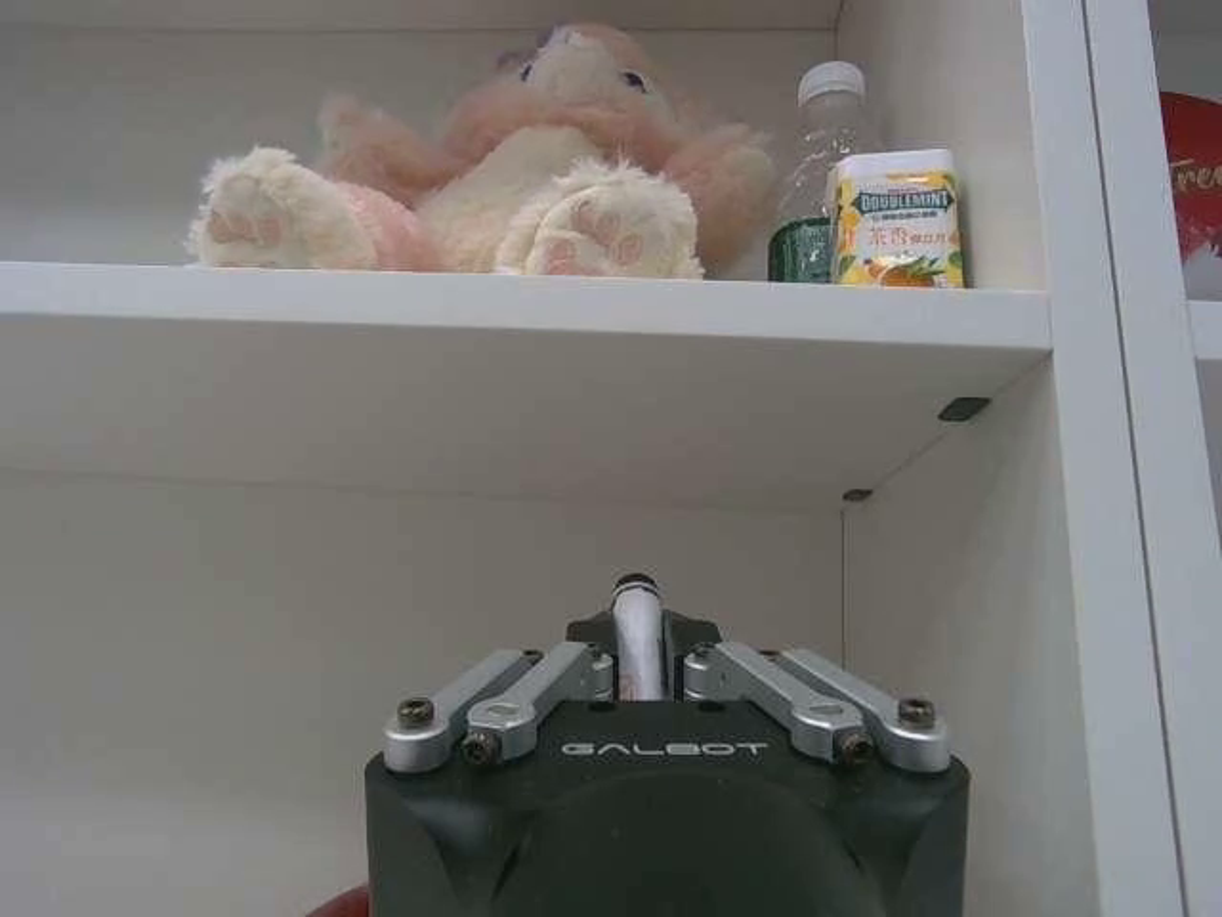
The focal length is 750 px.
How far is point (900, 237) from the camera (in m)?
0.265
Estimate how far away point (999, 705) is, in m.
0.226
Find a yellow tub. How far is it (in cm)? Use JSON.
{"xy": [896, 218], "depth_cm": 26.7}
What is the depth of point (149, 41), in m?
0.552
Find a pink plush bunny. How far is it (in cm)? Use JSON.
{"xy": [501, 161], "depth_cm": 37.3}
